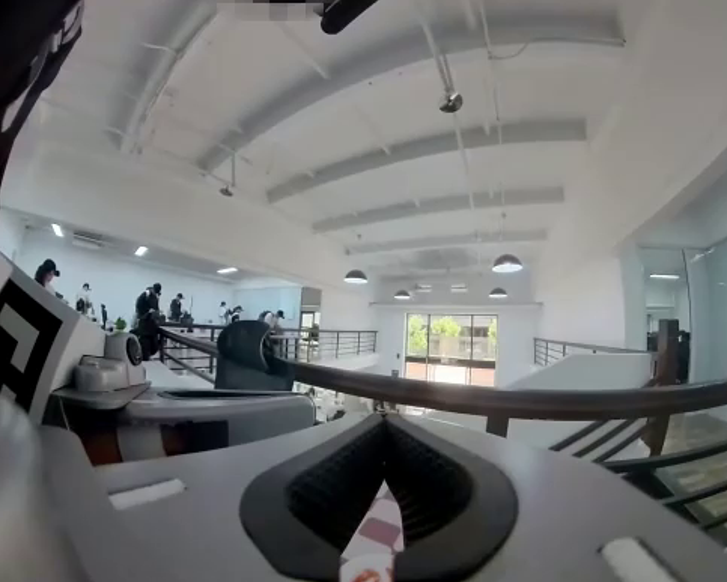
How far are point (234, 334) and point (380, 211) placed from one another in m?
4.267

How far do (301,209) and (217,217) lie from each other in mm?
1704

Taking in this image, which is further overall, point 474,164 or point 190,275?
point 190,275

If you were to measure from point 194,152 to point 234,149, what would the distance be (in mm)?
793

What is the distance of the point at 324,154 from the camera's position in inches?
127.60

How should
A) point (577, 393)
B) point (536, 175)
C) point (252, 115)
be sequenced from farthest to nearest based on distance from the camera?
point (536, 175) → point (252, 115) → point (577, 393)

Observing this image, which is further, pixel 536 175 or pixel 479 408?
pixel 536 175

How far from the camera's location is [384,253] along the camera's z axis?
228.68 inches

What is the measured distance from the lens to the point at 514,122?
2.188m

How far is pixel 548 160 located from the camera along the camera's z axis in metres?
2.465

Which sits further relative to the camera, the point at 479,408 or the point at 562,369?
the point at 562,369

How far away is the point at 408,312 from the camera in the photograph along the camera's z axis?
5848 millimetres

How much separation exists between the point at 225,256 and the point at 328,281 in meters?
2.490

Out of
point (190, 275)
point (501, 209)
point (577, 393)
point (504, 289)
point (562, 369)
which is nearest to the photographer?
point (577, 393)

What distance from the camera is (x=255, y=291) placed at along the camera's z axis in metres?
5.248

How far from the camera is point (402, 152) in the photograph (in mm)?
3021

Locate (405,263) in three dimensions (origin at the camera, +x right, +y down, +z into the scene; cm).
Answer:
(111.7, -72.8, 598.3)

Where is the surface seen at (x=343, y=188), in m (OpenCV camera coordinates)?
(-0.374, -1.858, 3.976)

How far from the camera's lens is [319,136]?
2.860m

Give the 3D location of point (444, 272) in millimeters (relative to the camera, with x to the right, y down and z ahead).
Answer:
(2124, -486, 5729)

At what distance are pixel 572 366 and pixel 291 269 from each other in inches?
199.02

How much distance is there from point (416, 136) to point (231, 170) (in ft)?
9.438

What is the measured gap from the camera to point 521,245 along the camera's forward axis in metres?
4.419
